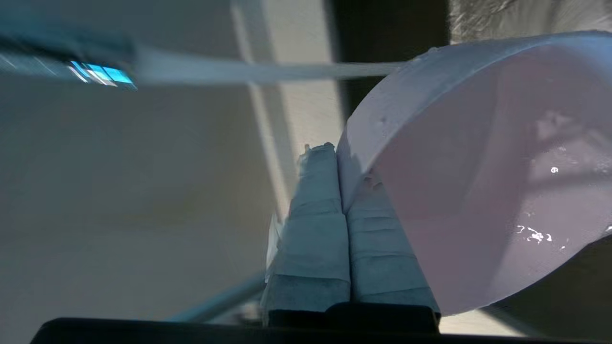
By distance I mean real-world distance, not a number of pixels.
If I drew a straight line from the point at (x=438, y=38) to the point at (x=239, y=36), how long would it be? Answer in a sentence.
From the point at (x=438, y=38) to the point at (x=239, y=36) it is 0.312 m.
Please estimate how far the point at (x=248, y=61) lies from the point at (x=334, y=32). Answer in a sentence.
Measured point to point, the point at (x=248, y=61) and the point at (x=334, y=32) are 0.165 m apart.
Work out how far the point at (x=248, y=61) is from the camera's viewpoint. Answer in a sentence.
The point at (x=248, y=61) has a depth from the camera of 0.513 m.
How far from the point at (x=512, y=32) is the point at (x=261, y=33)? Answer in a sentence.
Taking depth into account, the point at (x=261, y=33) and the point at (x=512, y=32) are 0.361 m apart.
How far back from the lens is the point at (x=291, y=144)? Answer in a sentence.
The distance from the camera to the point at (x=291, y=144) is 0.570 m.
Depth of the point at (x=438, y=38) from the viewer? Answer in a sentence.
Relative to the camera, the point at (x=438, y=38) sits at a depth of 0.452 m.
